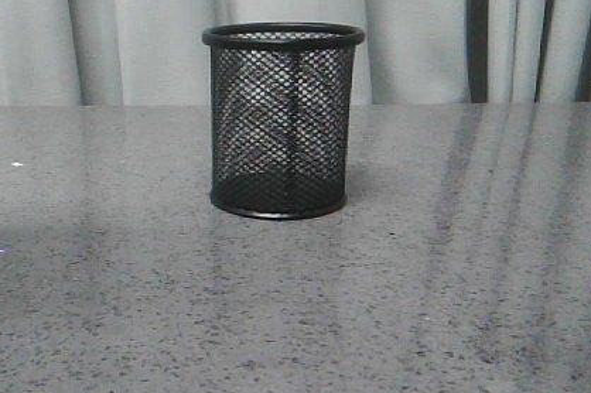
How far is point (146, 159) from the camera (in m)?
0.691
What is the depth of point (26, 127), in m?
0.678
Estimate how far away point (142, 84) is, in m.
0.663
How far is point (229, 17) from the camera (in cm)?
69.7
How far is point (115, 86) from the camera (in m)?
0.702
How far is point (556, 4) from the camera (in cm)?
67.0
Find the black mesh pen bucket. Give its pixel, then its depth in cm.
(287, 160), 37.1 cm
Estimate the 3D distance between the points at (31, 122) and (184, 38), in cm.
16.9
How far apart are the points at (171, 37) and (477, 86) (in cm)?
36.8
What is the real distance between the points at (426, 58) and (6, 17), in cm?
40.6
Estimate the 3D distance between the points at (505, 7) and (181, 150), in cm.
33.2
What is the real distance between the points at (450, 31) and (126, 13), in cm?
31.2
